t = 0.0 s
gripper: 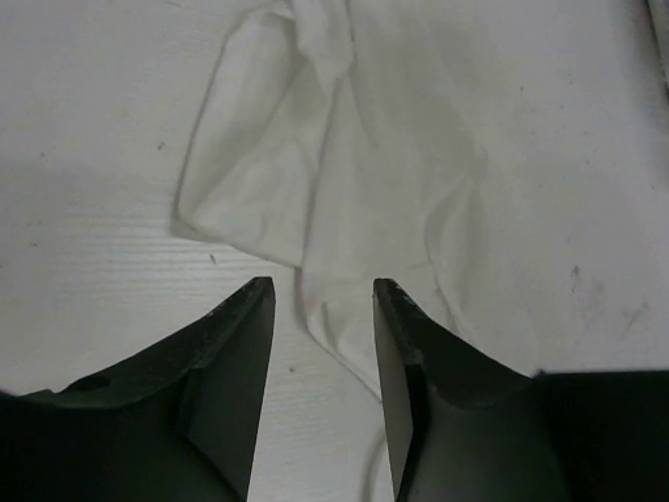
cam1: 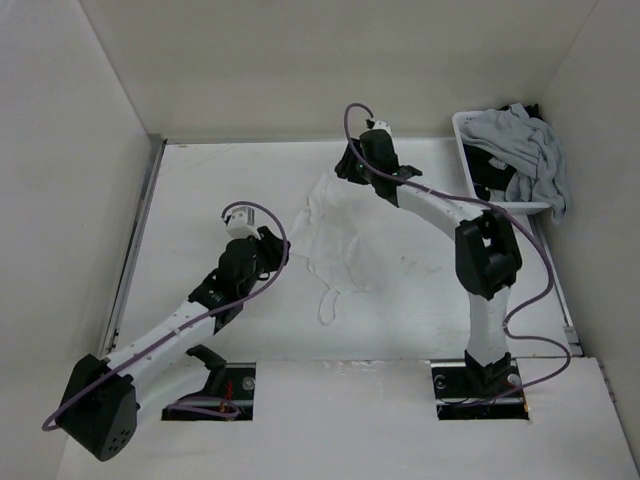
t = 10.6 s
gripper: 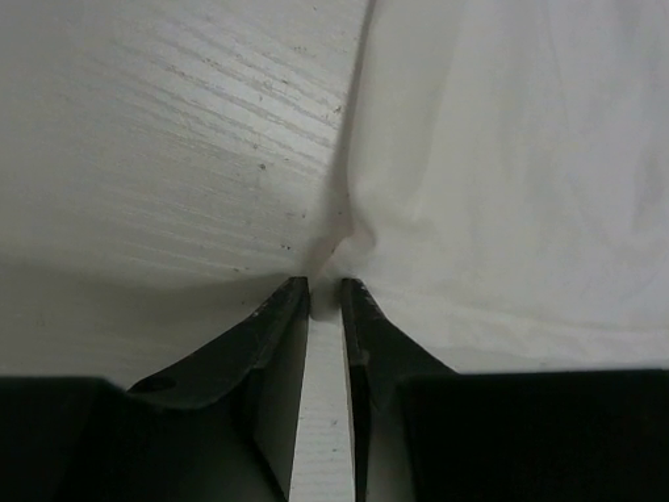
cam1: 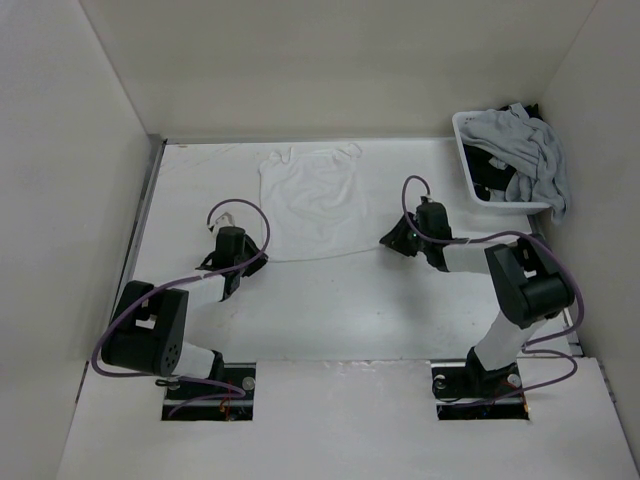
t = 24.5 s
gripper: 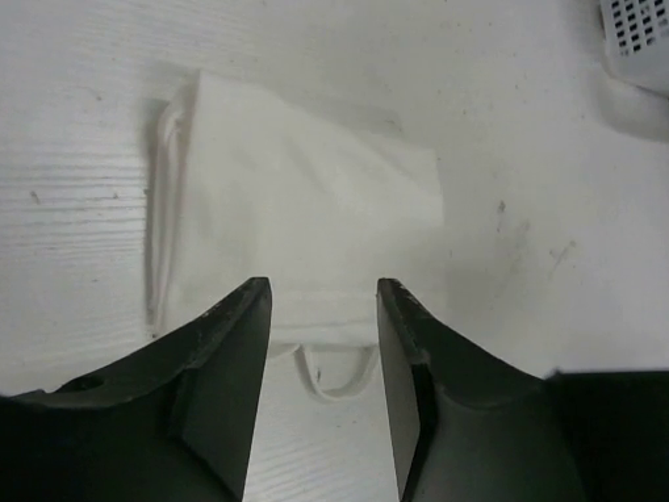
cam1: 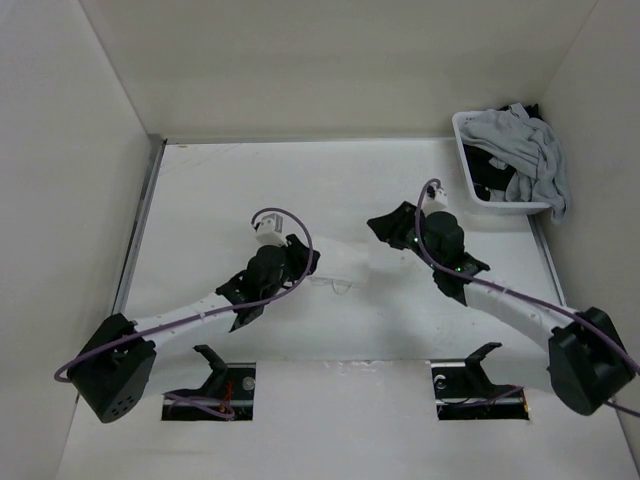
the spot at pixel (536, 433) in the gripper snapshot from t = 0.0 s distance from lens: 3.8 cm
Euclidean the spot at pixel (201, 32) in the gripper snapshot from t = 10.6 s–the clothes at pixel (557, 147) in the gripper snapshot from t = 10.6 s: 14.3 cm
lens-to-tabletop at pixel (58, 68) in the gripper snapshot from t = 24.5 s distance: 20.9 cm
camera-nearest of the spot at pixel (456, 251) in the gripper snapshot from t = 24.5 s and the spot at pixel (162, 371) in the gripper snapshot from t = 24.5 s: the spot at pixel (162, 371) in the gripper snapshot from t = 24.5 s
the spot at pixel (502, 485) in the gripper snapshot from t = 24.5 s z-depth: 4.7 cm
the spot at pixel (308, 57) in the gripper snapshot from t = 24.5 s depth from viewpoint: 28.8 cm
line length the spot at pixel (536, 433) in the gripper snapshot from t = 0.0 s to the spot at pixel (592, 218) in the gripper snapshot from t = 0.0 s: 46.1 cm
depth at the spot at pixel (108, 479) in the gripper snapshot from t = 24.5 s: 5.6 cm
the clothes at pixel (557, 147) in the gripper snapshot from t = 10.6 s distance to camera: 20.0 cm
